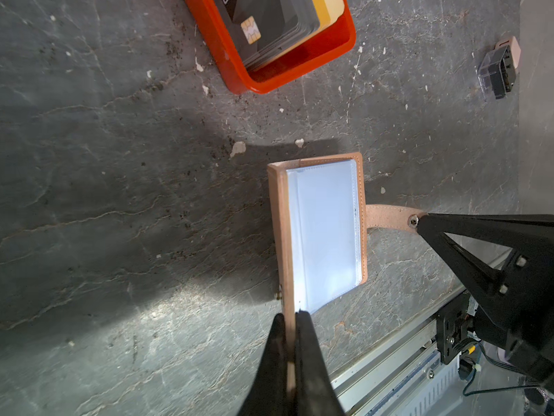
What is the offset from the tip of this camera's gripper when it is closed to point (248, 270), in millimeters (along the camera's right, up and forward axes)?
(-26, 5, 74)

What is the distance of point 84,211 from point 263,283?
113mm

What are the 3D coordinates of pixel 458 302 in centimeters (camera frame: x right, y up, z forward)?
(26.2, -12.7, 32.2)

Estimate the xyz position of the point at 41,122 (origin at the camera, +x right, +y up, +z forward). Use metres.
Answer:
(-0.109, 0.037, 0.114)

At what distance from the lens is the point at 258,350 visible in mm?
178

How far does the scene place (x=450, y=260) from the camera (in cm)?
16.9

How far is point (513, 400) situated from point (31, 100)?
2.768ft

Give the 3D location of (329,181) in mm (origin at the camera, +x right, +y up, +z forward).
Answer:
(37, 18, 159)

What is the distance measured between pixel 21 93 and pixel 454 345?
473 mm

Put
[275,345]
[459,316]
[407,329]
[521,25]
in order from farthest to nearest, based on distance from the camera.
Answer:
1. [521,25]
2. [459,316]
3. [407,329]
4. [275,345]

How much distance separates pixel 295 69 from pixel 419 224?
0.483 feet

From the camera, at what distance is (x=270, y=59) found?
147 mm

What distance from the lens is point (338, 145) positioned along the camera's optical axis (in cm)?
20.3

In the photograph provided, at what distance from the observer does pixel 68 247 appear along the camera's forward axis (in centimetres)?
12.3

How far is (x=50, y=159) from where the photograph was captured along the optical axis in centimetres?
11.7

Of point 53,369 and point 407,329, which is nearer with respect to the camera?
point 53,369

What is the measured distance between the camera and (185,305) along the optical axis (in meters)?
0.15

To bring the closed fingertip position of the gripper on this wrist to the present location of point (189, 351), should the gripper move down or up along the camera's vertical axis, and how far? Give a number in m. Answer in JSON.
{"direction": "down", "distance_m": 0.037}

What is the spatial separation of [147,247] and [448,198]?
35.7 cm

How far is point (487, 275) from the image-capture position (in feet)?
0.52

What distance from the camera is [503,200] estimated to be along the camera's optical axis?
0.42 m

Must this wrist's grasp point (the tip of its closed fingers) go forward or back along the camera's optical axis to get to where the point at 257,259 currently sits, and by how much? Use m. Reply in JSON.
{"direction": "forward", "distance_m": 0.076}

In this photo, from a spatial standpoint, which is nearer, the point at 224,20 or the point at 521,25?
the point at 224,20

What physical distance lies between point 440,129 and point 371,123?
141mm

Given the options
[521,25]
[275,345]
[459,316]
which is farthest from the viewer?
[521,25]

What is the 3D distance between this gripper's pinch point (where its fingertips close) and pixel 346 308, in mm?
145

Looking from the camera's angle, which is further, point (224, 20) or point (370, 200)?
point (370, 200)
